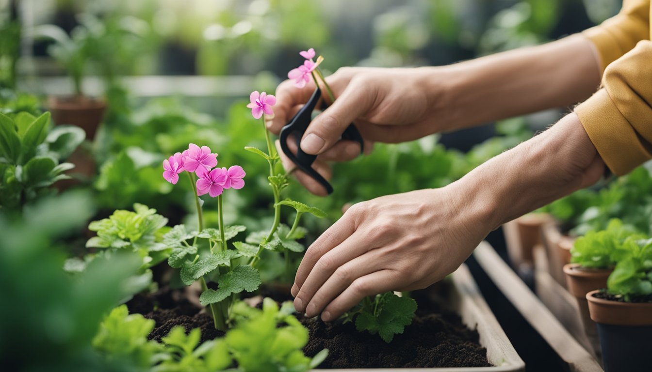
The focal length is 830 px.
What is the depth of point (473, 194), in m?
0.692
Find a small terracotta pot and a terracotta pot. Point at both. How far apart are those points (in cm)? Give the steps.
Small terracotta pot: pixel (579, 291), depth ≈ 75.3 cm
Terracotta pot: pixel (85, 121), depth ≈ 99.4 cm
Offset across the image ≈ 55.0 cm
Depth offset = 99.4 − 75.3 = 24.1 cm
Distance = √(offset across the image² + depth offset²) = √(55.0² + 24.1²) = 60.0 cm
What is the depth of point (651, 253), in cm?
71.8
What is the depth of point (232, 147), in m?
0.954
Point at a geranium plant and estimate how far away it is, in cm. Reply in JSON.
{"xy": [214, 243], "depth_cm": 73.0}
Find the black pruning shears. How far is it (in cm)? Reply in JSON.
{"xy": [299, 133], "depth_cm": 77.6}
